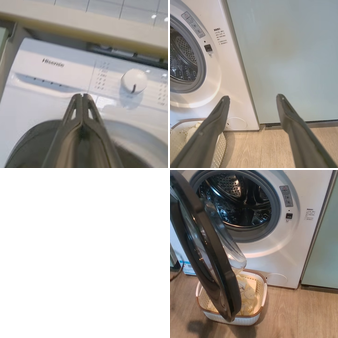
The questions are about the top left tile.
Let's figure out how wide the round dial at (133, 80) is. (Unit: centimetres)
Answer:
It's about 5.5 centimetres across.
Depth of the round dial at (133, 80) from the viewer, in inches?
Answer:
The depth is 14.1 inches.
